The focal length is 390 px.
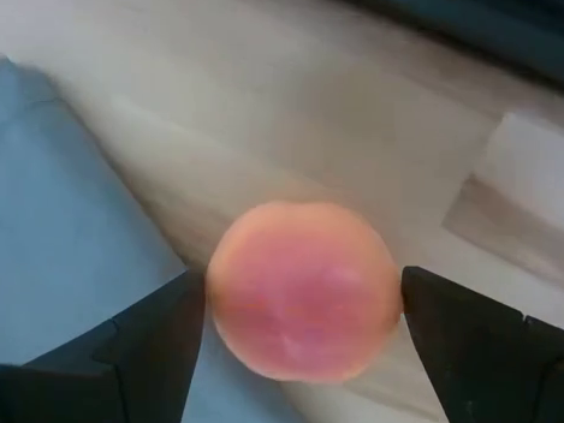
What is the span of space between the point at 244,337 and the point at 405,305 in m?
0.044

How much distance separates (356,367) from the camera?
0.347ft

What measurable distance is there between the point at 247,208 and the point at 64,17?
87 millimetres

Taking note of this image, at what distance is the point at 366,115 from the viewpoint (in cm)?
12.1

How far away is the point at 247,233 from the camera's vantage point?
10.6cm

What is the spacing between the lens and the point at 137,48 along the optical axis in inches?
4.92

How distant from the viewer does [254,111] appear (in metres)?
0.125

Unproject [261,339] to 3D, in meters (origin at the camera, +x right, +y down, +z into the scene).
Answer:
(-0.006, 0.034, 0.103)

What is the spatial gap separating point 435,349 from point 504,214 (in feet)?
0.187

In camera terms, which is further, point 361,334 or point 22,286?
point 22,286

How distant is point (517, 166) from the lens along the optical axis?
119mm

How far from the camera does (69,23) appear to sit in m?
0.126

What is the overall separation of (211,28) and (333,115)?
0.154ft

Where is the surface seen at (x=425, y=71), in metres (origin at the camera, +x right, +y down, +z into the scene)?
(0.042, -0.041, 0.116)

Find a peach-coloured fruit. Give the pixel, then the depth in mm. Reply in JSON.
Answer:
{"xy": [301, 289], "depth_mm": 100}

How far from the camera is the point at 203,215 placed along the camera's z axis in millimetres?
136
